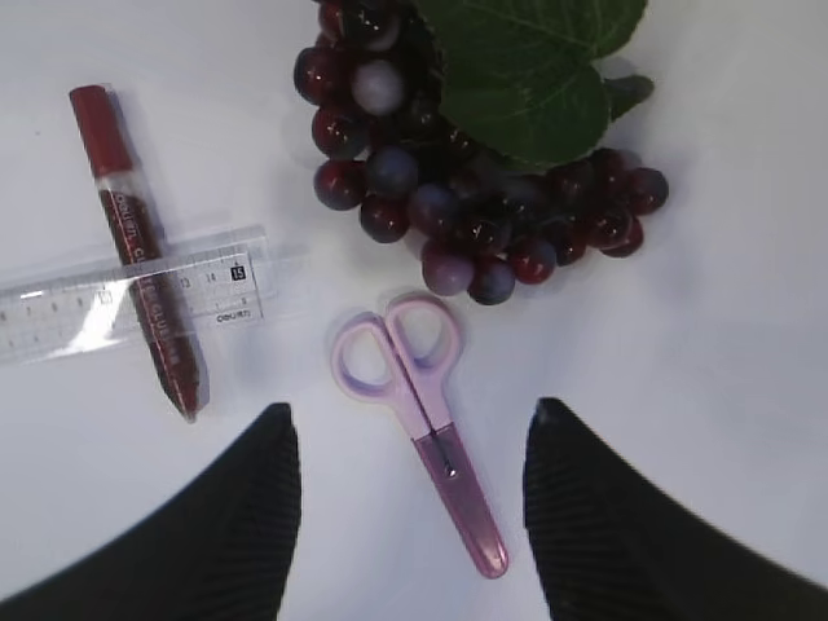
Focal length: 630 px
If the pink scissors at <419, 408> and the red glue pen at <139, 247> were packed into a tray keeping their left-to-right order from the photo, which end would the pink scissors at <419, 408> go in, right or left?
right
If a scanner read the photo column by column starting from the left, which would it reach first: the pink scissors at <419, 408> or the ruler at <130, 304>?
the ruler
Would a gripper starting at the left edge of the image have less or more risk of hitting the ruler at <130, 304> than one at the right edge?
more
Viewed upside down, would the ruler at <130, 304> look lower in the photo than the pink scissors at <419, 408>?
yes
Bucketing x into two bins where bin 0 is the right half, which does the red glue pen at <139, 247> fall in, column 1 or column 0?
column 1
